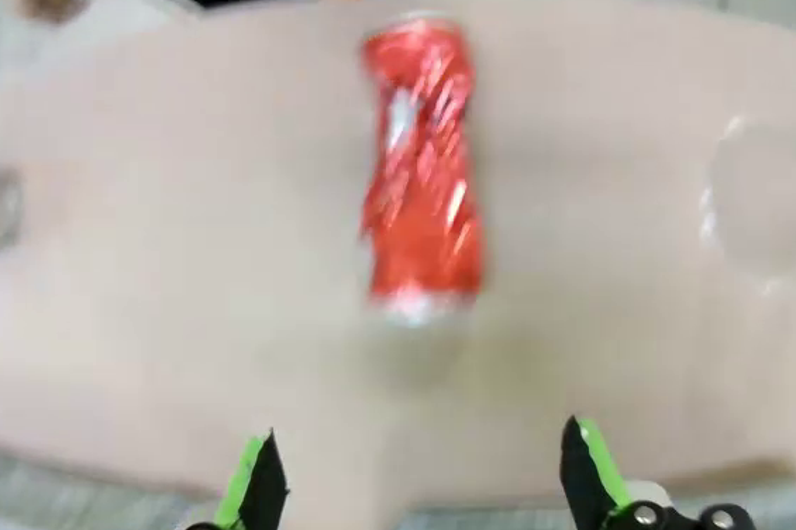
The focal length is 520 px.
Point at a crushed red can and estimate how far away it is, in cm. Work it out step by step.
Position in the image: (423, 227)
Opposite edges: (375, 172), (469, 167)
Apparent size = sqrt((469 - 375)^2 + (172 - 167)^2) = 94 px
Physical size: about 4.2 cm
Distance from the camera = focal length * physical size / apparent size = 520 * 4.2 / 94 = 23.2 cm
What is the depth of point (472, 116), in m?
0.246
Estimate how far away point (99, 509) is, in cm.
26.5
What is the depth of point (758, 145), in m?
0.228
